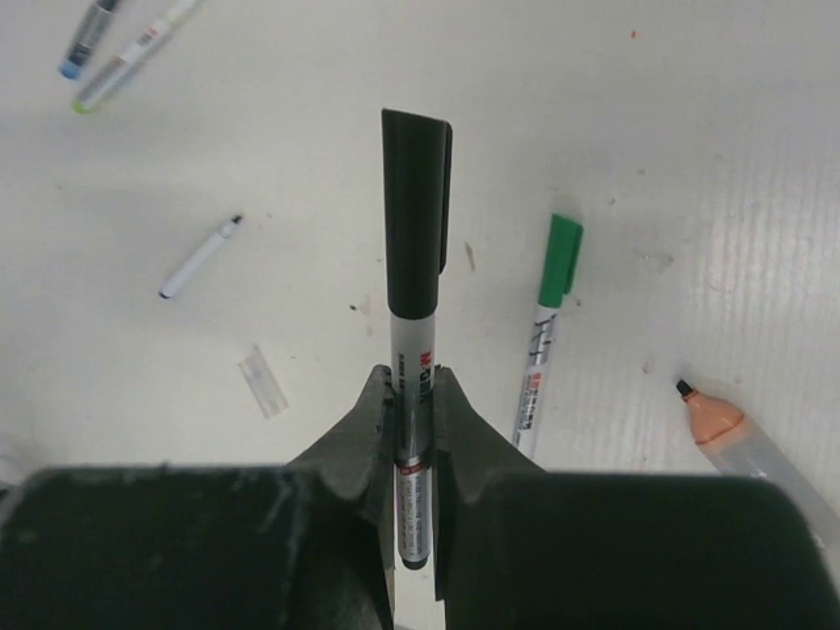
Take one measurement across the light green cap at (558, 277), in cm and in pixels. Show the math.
Actual size ≈ 4.0 cm
Edge pixels: (553, 308), (568, 220)
Size in the image = √((568 - 553)² + (308 - 220)²) = 89 px
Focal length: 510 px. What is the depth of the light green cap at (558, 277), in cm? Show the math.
Distance from the camera = focal length × actual size / size in the image = 510 × 4.0 / 89 = 22.9 cm
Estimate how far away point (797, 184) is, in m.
0.20
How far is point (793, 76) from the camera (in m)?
0.19
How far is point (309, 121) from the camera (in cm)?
27.9
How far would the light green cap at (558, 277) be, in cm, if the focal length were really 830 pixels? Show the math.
Distance from the camera = focal length × actual size / size in the image = 830 × 4.0 / 89 = 37.3 cm
